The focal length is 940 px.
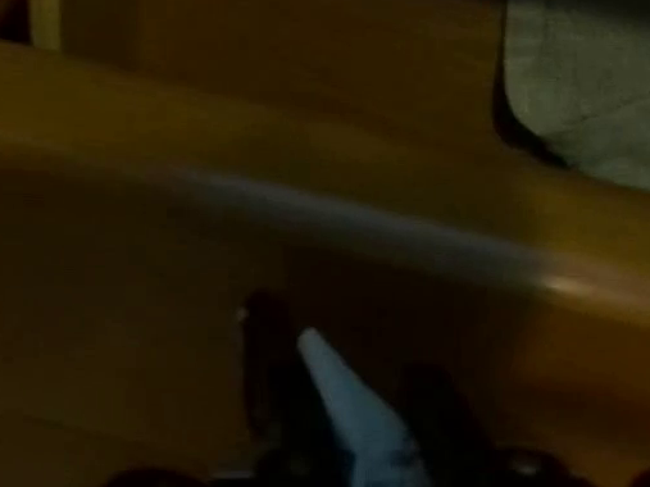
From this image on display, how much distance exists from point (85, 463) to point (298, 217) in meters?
0.104

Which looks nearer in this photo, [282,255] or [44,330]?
[282,255]

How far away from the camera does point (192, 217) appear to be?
17.6 cm

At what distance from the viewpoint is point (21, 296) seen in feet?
0.646

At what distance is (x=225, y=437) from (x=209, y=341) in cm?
3.2

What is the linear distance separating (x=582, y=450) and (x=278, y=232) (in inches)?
3.26

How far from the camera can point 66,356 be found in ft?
0.684

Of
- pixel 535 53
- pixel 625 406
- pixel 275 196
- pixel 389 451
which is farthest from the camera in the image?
pixel 535 53

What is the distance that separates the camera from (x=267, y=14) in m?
0.411

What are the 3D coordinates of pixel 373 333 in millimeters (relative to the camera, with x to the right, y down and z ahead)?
(9, 18, 188)

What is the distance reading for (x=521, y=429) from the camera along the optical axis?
203mm

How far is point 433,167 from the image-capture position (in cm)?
18.4

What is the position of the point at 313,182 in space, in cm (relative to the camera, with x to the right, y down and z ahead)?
(-0.3, -1.1, 17.6)

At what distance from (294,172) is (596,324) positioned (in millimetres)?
62

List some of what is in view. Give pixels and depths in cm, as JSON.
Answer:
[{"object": "white-blue packet", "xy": [394, 477], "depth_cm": 13.0}]

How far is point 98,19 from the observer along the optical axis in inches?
13.51

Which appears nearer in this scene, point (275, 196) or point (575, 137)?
point (275, 196)

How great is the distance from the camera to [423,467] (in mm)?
139
